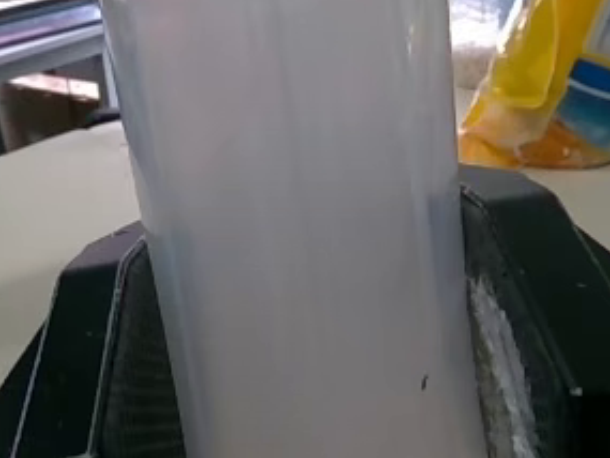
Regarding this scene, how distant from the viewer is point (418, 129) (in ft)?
0.258

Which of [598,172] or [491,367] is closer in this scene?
[491,367]

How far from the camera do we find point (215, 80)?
7.5 cm

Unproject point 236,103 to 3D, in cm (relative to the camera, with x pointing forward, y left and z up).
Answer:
(7.5, 0.6, 1.1)

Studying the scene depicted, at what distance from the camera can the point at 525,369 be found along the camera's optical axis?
0.227ft

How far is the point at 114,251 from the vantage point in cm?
8.6

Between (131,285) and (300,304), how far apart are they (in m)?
0.016

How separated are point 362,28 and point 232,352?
0.107 feet

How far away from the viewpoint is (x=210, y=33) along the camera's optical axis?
7.4 cm

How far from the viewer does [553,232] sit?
76mm

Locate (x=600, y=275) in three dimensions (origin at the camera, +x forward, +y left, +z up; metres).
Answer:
(0.071, -0.024, -0.004)

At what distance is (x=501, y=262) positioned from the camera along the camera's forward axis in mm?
74

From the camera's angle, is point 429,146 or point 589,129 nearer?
point 429,146

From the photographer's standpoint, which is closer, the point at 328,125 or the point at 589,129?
the point at 328,125

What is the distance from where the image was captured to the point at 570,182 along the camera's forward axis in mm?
428

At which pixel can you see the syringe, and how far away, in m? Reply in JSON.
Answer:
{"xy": [302, 210], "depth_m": 0.077}

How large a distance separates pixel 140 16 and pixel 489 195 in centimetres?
3.7

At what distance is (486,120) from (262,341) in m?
0.419
